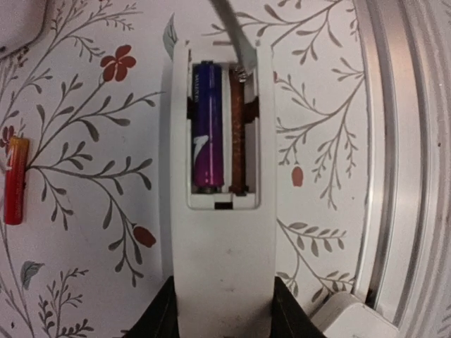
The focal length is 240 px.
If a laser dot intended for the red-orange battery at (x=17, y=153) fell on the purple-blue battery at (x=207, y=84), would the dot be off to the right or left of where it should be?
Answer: right
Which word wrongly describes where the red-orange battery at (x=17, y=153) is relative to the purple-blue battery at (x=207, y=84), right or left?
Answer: right
